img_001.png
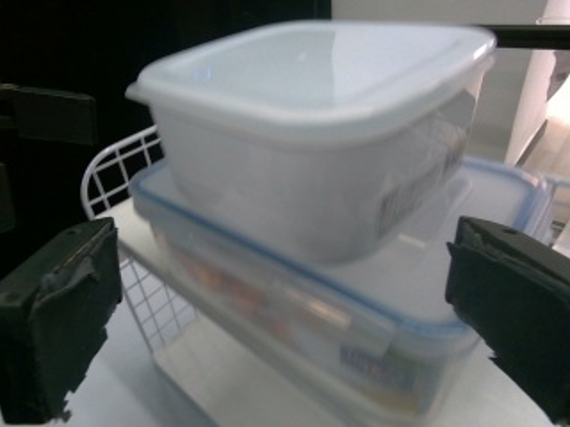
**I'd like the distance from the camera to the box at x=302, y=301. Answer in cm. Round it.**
about 16 cm

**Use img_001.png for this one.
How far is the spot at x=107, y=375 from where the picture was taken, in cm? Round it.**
about 42 cm

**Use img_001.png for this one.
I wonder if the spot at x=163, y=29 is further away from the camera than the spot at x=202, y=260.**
yes

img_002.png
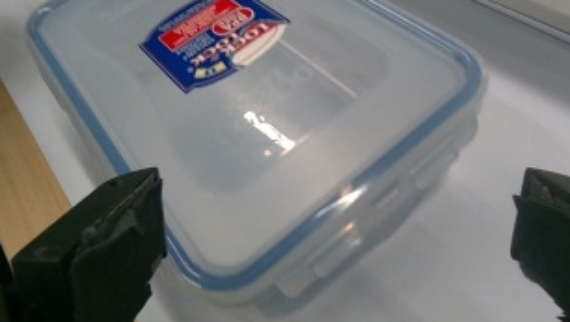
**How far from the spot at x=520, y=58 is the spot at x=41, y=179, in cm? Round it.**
about 28 cm

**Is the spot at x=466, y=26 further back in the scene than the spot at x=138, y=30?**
yes

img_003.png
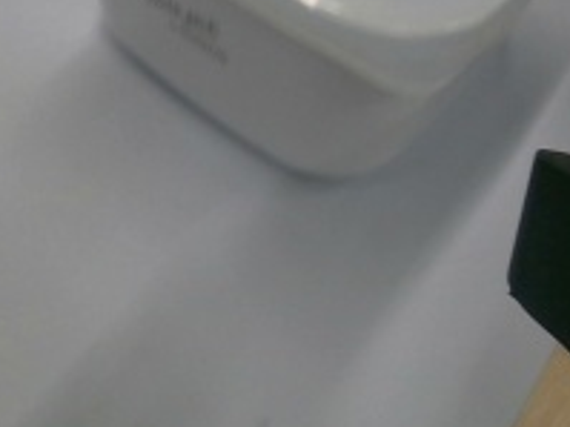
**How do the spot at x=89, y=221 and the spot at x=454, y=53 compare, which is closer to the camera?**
the spot at x=454, y=53

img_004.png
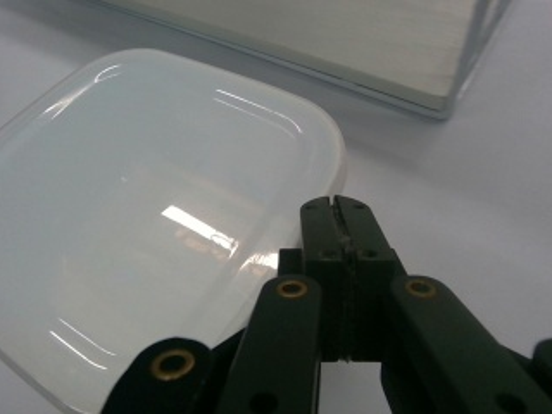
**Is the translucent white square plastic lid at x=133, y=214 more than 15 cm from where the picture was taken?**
yes

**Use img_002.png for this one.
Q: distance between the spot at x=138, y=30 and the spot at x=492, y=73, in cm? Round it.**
about 18 cm

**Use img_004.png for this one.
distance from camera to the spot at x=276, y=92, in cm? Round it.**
about 22 cm

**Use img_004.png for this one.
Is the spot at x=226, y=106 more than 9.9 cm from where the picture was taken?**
yes

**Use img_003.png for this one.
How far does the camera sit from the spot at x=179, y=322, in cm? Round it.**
about 15 cm

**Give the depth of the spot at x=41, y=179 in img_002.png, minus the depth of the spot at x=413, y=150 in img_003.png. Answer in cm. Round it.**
5 cm

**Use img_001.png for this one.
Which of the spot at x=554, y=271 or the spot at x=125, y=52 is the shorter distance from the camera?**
the spot at x=554, y=271

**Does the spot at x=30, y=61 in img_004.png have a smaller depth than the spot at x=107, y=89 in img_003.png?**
no

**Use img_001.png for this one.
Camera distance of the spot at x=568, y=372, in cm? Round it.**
about 7 cm

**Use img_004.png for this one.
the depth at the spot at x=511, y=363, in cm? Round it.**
about 5 cm

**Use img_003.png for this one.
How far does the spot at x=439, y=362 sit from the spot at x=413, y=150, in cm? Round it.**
about 6 cm

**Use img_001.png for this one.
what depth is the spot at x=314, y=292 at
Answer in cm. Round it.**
about 15 cm

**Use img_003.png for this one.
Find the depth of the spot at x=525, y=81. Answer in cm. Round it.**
about 21 cm

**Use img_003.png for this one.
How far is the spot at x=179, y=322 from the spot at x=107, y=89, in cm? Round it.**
about 7 cm

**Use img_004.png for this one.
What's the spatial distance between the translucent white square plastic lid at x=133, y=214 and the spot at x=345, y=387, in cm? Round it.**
about 13 cm

